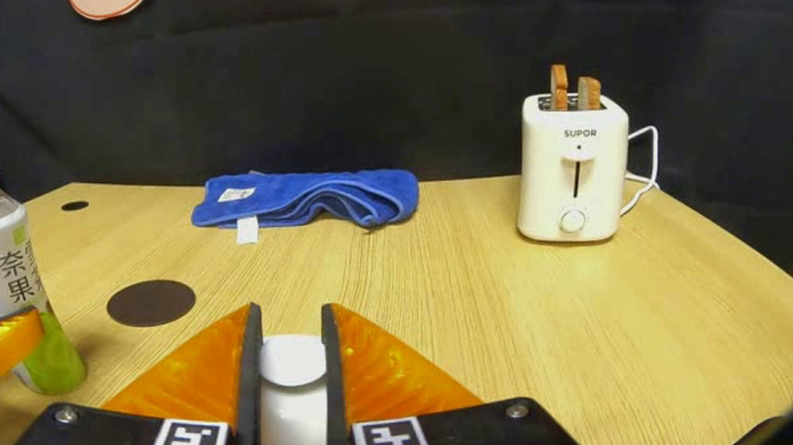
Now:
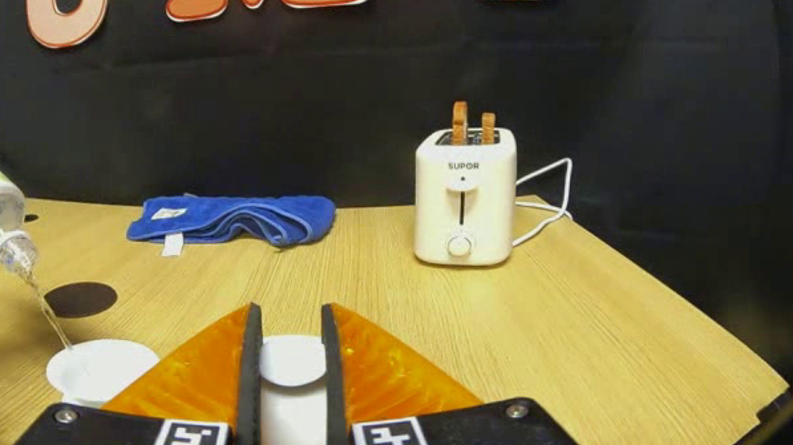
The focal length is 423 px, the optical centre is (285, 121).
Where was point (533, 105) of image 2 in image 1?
[621, 70]
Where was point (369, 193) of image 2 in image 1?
[454, 165]
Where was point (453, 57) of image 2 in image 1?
[541, 19]
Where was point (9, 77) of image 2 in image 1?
[49, 53]
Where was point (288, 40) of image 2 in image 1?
[366, 1]
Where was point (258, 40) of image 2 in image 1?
[332, 1]
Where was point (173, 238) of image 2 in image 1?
[246, 222]
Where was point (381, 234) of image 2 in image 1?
[473, 210]
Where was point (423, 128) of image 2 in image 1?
[513, 93]
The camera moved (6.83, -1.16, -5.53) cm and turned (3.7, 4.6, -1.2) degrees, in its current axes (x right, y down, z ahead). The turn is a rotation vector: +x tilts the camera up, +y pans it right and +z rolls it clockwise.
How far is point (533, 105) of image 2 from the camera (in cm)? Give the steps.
Same point in image 1: (621, 70)
Lens distortion: too large to triangulate
Depth by eye ≈ 54.8 cm
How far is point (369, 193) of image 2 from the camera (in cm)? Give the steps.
Same point in image 1: (454, 165)
Lens distortion: too large to triangulate
Depth by eye ≈ 65.8 cm
